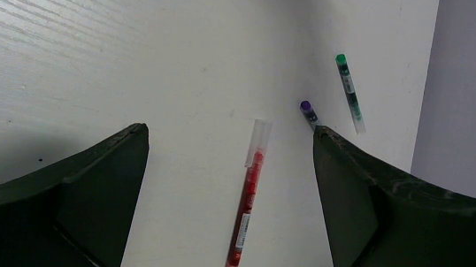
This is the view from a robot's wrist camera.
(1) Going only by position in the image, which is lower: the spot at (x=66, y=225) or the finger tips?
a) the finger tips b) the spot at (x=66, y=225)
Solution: b) the spot at (x=66, y=225)
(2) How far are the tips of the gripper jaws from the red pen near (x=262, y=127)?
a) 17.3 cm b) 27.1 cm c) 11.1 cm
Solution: a) 17.3 cm
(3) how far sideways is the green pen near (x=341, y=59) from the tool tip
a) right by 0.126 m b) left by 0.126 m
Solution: a) right by 0.126 m
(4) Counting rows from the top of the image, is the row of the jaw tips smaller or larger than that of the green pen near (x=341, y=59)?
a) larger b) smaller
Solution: a) larger
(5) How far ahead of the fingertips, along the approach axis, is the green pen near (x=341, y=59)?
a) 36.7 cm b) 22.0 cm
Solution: b) 22.0 cm
